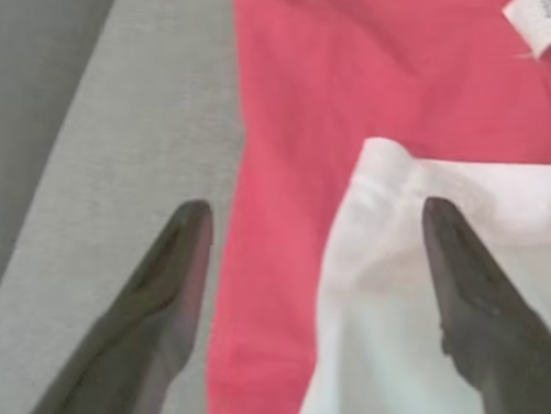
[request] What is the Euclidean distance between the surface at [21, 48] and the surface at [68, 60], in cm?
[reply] Around 3.0 cm, point to point.
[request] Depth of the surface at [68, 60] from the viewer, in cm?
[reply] About 37.3 cm.
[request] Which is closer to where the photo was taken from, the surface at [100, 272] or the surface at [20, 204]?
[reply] The surface at [100, 272], I think.
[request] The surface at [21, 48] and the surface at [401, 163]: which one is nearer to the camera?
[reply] The surface at [401, 163] is nearer the lens.
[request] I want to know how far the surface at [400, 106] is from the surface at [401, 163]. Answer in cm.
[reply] Somewhere around 2.9 cm.
